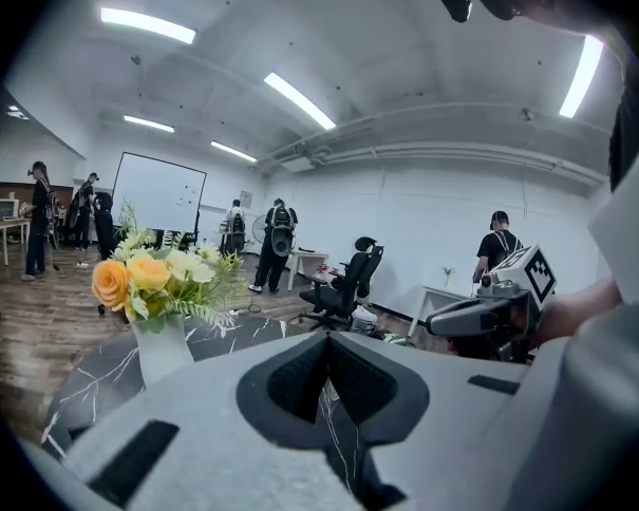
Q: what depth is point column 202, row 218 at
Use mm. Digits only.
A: 4287
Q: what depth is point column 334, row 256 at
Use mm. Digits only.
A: 3500
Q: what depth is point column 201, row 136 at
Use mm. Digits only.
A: 3176
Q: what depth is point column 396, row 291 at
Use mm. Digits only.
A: 2596
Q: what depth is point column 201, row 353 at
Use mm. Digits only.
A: 337
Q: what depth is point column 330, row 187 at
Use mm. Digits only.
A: 3693
